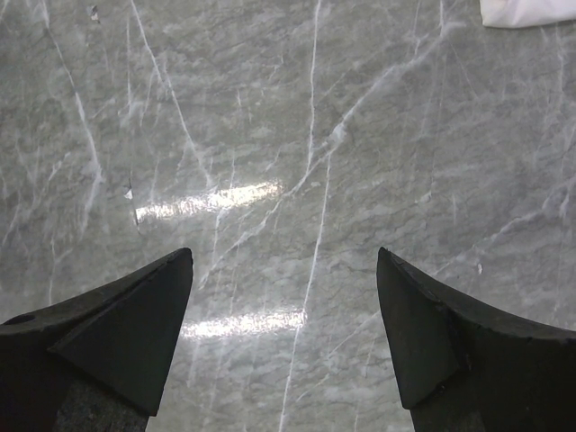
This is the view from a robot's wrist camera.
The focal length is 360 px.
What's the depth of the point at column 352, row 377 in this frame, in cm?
Depth: 36 centimeters.

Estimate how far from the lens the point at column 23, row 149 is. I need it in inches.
Close to 16 inches.

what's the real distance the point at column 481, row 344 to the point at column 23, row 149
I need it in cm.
Approximately 49 centimeters.

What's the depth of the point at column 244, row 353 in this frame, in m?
Approximately 0.37 meters.

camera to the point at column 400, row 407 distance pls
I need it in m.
Roughly 0.35 meters from the viewpoint.

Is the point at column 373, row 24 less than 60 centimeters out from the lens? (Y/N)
Y

